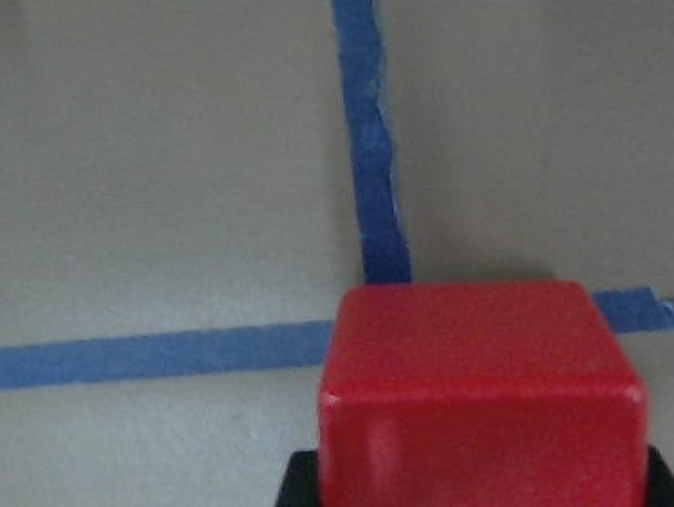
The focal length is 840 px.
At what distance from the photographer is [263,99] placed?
0.17 metres

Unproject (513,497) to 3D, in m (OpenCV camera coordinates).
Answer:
(0.027, 0.037, 0.127)

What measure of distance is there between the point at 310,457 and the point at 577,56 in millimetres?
92

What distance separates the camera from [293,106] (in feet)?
0.55

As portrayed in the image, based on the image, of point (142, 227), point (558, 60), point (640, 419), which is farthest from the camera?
point (142, 227)

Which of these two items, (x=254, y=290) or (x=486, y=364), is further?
(x=254, y=290)

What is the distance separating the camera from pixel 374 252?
0.17 metres

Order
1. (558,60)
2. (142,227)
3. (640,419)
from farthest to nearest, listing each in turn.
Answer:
(142,227) → (558,60) → (640,419)

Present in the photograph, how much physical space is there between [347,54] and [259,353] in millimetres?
67

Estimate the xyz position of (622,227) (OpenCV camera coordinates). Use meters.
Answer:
(0.058, -0.005, 0.167)

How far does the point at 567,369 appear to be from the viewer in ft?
0.41

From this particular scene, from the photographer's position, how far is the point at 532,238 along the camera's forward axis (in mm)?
170

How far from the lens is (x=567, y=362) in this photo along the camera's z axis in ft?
0.42

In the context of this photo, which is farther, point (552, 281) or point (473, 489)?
point (552, 281)

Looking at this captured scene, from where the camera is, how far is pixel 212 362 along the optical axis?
0.19 m

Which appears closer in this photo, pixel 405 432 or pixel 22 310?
pixel 405 432

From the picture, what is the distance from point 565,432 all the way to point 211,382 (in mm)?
88

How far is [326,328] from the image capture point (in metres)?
0.18

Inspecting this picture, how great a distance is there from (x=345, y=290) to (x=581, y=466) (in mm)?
68

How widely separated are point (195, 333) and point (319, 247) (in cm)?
3.4

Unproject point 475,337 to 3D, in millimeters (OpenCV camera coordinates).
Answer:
(23, 14, 142)

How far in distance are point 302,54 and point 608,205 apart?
0.07 metres

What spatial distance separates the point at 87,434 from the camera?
0.20m
